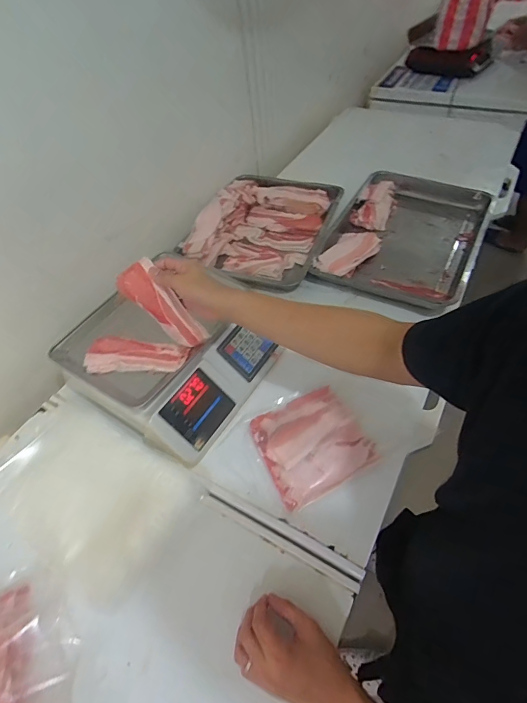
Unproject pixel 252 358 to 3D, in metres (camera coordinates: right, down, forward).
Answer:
(-0.021, 0.014, 0.766)

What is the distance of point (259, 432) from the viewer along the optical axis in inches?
26.79

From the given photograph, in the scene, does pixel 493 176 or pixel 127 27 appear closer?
pixel 127 27

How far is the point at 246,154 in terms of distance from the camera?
4.207 feet

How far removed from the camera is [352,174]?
1351 millimetres

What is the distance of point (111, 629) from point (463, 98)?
1791 millimetres

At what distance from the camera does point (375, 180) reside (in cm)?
105.3

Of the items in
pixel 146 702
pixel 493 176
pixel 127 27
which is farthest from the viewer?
pixel 493 176

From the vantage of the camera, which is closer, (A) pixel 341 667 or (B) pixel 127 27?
(A) pixel 341 667

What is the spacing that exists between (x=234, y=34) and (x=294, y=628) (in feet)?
4.094

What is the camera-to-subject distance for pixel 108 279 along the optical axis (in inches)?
40.61

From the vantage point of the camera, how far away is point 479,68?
4.581ft

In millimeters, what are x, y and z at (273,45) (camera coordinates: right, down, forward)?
(28, -829, 1063)

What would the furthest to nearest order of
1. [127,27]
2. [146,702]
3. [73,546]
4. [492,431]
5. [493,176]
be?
[493,176]
[127,27]
[73,546]
[146,702]
[492,431]

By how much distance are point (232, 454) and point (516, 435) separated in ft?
1.375

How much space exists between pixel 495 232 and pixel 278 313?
2.066m

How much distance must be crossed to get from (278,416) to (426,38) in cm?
161.1

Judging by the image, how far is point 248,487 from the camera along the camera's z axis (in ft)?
2.091

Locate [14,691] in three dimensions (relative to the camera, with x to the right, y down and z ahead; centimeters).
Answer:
(-29.5, 40.3, 46.7)

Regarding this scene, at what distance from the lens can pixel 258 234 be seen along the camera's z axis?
1.064 meters

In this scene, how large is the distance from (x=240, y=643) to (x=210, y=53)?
1.296 metres

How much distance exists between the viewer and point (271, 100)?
4.071 feet

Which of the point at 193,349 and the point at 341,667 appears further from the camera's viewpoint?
the point at 193,349
